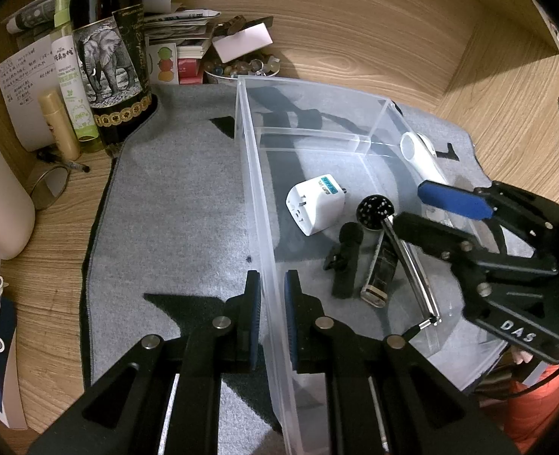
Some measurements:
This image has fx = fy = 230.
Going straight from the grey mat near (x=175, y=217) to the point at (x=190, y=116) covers 135 mm.
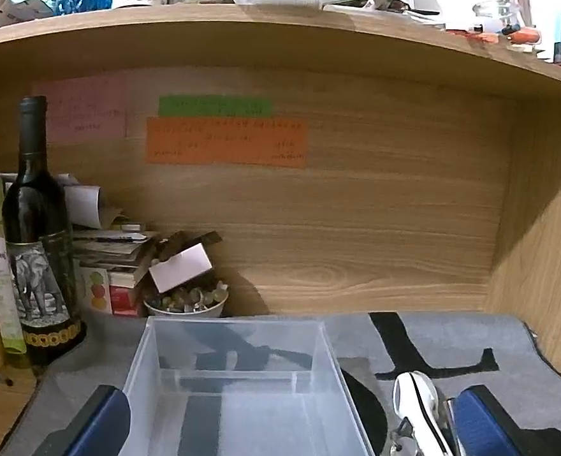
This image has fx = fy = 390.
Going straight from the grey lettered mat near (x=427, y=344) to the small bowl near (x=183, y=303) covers 307 mm.
